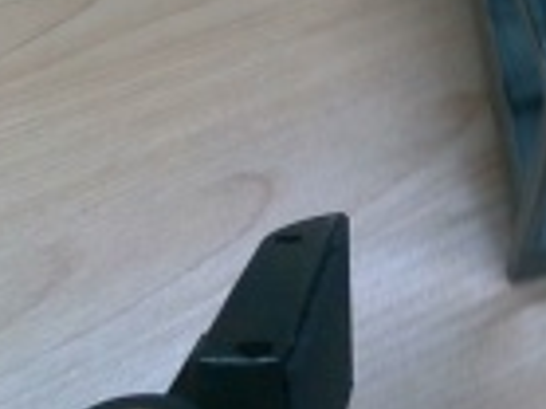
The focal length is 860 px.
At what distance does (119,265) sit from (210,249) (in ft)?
0.058

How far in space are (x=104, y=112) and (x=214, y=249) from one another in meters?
0.042

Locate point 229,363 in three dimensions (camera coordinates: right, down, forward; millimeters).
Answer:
(-3, 14, 75)

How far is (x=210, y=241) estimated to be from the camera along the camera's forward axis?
178 mm

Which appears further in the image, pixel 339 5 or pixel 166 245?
pixel 339 5

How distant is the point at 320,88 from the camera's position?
19.2cm

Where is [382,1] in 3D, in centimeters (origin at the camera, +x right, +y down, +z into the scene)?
(2.6, -4.8, 20.2)

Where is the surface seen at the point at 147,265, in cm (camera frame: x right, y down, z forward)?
(-2.4, 1.2, 17.7)

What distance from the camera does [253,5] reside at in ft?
0.672

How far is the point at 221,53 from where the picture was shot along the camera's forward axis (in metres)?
0.199

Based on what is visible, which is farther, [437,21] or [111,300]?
[437,21]

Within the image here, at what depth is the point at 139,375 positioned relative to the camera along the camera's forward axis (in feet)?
0.548

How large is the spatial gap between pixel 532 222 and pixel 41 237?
9.8 centimetres

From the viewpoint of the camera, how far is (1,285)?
178 mm

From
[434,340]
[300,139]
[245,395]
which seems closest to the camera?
[245,395]

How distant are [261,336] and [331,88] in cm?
12.0

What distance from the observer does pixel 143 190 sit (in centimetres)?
18.5

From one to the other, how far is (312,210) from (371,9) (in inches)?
2.12

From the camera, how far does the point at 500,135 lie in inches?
7.15

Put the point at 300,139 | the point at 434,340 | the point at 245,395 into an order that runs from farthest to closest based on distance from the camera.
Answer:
the point at 300,139
the point at 434,340
the point at 245,395

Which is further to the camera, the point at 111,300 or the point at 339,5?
the point at 339,5

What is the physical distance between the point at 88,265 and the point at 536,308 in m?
0.089

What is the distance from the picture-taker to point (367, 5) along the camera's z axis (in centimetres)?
20.2
